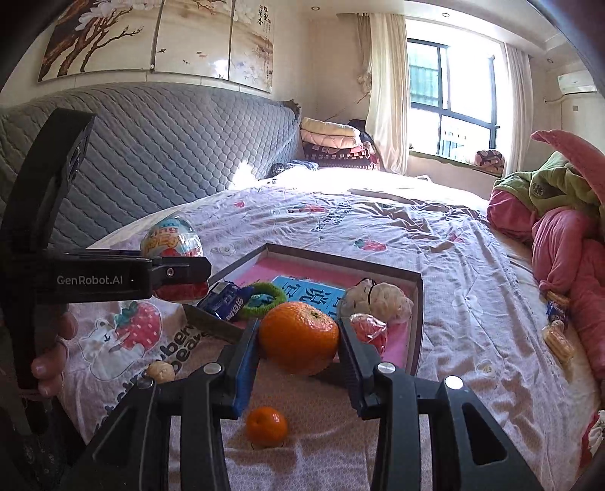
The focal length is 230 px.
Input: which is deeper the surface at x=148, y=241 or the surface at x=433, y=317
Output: the surface at x=433, y=317
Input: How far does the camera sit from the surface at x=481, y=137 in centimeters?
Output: 223.5 cm
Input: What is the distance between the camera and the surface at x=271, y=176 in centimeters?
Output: 139.9 cm
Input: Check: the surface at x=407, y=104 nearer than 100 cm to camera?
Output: no
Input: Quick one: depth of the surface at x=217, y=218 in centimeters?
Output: 64.8 cm
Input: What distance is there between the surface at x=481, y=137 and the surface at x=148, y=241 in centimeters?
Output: 393.5 cm
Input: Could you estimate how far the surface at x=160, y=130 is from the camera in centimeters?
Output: 66.8 cm
